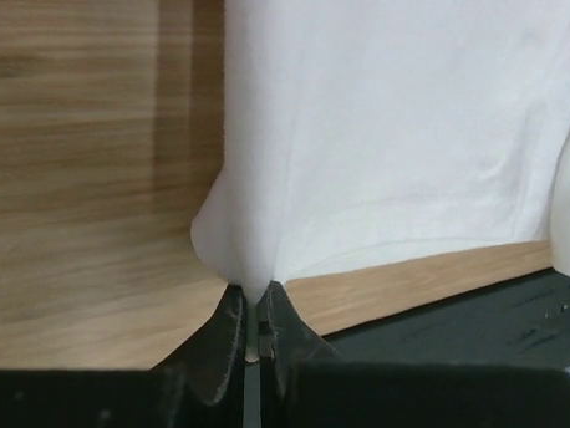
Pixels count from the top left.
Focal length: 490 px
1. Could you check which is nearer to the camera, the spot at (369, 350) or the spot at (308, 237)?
That would be the spot at (308, 237).
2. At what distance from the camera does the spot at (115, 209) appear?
Somewhere near 12.9 cm.
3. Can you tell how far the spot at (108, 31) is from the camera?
It's roughly 10.7 cm from the lens.
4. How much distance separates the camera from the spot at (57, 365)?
14.6 cm, roughly.
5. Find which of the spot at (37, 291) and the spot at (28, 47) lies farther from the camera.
It's the spot at (37, 291).
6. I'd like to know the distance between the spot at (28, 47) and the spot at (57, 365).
About 9.4 cm.
